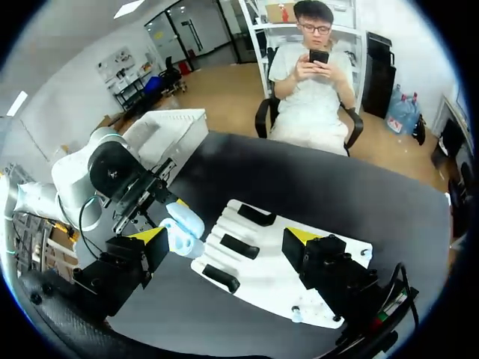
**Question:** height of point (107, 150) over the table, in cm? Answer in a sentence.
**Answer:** Its height is 21.8 cm.

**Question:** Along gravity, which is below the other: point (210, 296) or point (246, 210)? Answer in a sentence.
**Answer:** Point (210, 296) is lower.

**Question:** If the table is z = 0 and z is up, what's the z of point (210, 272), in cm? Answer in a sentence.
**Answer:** It's 2.8 cm up.

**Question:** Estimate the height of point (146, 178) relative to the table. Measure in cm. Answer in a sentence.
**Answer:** It's 15.5 cm up.

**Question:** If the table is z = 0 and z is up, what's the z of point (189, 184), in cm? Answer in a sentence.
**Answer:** It's 0.0 cm up.

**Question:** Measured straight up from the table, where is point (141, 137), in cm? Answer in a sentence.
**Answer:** It's 2.5 cm up.

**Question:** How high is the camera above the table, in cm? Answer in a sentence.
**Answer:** It's 27.5 cm up.

